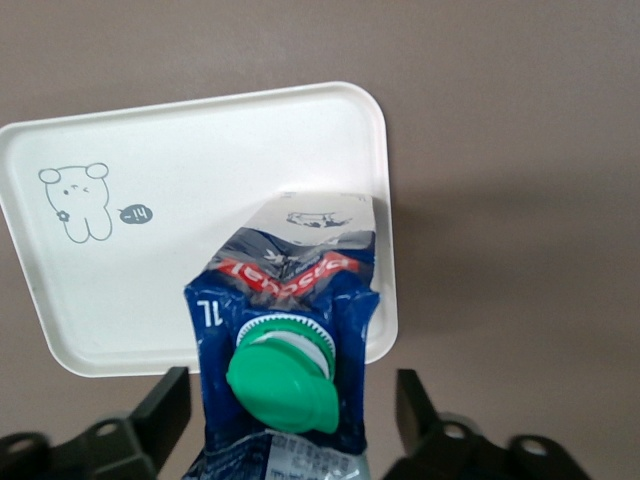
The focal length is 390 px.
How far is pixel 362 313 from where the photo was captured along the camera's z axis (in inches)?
5.06

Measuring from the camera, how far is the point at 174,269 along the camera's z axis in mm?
324

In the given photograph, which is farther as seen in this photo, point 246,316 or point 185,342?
point 185,342

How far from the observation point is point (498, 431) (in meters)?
0.34

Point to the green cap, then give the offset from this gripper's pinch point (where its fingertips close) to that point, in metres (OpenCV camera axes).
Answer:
(282, 384), offset (-0.002, -0.015, -0.043)

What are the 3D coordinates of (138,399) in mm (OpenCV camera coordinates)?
(-175, 150, 366)

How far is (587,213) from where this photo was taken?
0.29m

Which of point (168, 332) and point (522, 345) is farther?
point (168, 332)

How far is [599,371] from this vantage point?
1.051ft

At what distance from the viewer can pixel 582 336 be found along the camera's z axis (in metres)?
0.31

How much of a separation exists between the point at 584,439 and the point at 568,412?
32 millimetres

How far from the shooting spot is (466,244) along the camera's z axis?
0.30 meters

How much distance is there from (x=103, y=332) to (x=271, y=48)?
282mm

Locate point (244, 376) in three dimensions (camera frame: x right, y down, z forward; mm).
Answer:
(-25, 43, 123)

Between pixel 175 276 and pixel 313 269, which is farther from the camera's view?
pixel 175 276

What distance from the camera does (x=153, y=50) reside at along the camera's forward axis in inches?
11.07

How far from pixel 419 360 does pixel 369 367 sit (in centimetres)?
4.3
